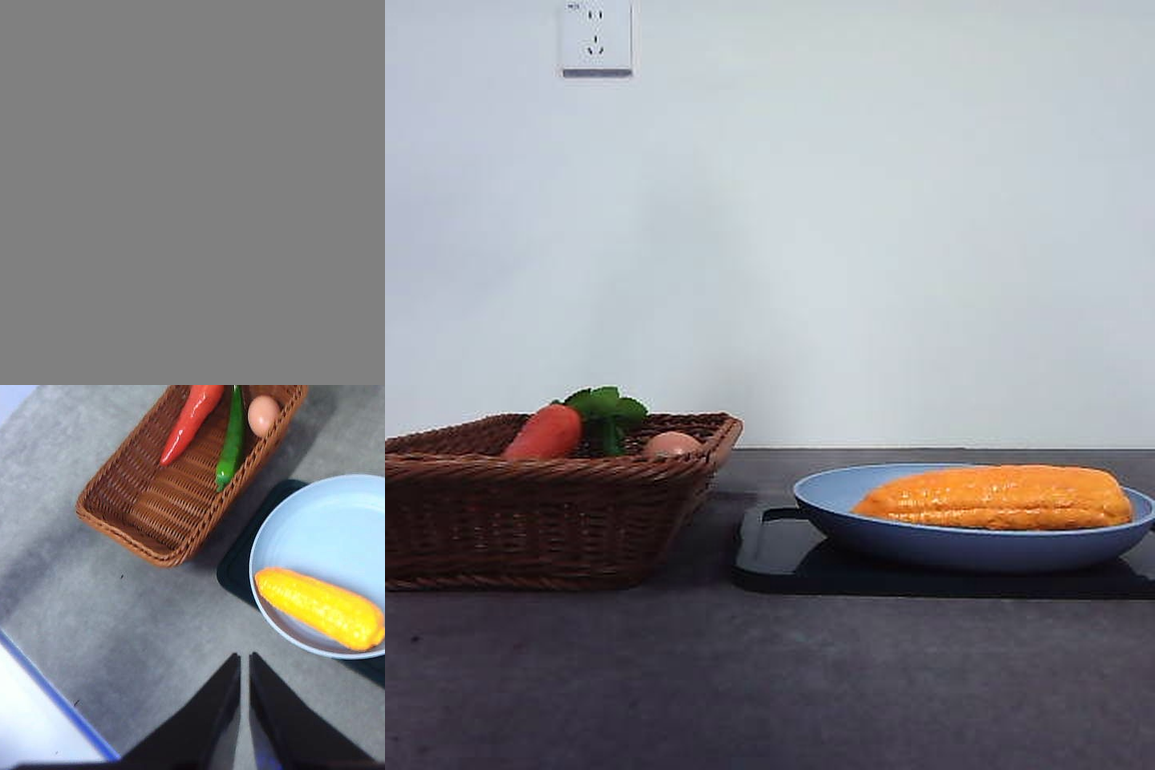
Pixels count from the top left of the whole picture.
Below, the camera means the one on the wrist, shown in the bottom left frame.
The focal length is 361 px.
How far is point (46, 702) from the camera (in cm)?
42.9
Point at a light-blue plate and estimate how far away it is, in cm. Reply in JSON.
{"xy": [365, 529], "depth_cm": 39.5}
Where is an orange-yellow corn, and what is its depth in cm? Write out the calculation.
Position in the image: (321, 607)
Edges: (257, 572), (384, 636)
Span in the image = sqrt((384 - 257)^2 + (636 - 572)^2) = 142 px
Actual span ≈ 13.7 cm
Depth = focal length * actual span / span in the image = 361 * 13.7 / 142 = 34.8 cm
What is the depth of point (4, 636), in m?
0.489
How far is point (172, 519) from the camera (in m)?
0.473
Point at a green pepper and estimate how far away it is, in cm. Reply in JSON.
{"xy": [233, 441], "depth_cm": 46.1}
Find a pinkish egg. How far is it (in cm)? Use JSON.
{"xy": [262, 415], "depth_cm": 45.4}
